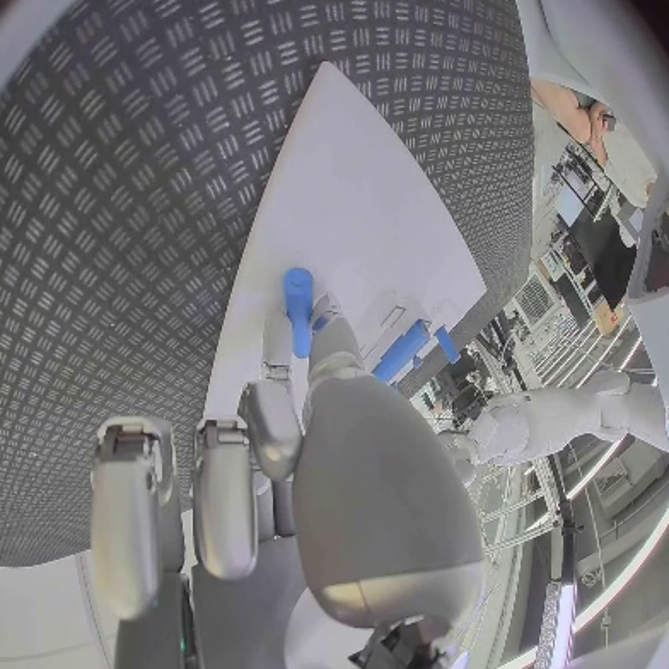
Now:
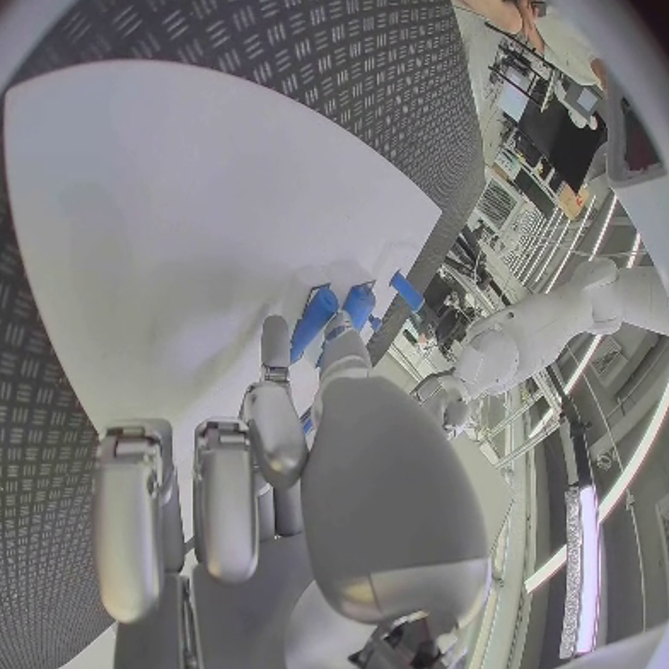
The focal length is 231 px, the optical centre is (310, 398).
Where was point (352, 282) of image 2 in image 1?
[418, 314]
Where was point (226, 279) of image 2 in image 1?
[353, 268]
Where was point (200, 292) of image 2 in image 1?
[338, 267]
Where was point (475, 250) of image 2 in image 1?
[506, 335]
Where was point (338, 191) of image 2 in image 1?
[429, 245]
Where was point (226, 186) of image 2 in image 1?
[380, 211]
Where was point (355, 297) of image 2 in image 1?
[418, 326]
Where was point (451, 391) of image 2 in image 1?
[462, 450]
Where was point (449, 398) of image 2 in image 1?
[460, 455]
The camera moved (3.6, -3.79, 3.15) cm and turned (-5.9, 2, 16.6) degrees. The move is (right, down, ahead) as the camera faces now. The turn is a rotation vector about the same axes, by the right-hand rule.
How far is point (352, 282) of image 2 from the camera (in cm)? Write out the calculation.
Match in image 1: (418, 314)
Lens distortion: too large to triangulate
Estimated depth ~ 14.1 cm
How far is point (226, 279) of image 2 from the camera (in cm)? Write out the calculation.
Match in image 1: (353, 268)
Lens distortion: too large to triangulate
Estimated depth ~ 8.7 cm
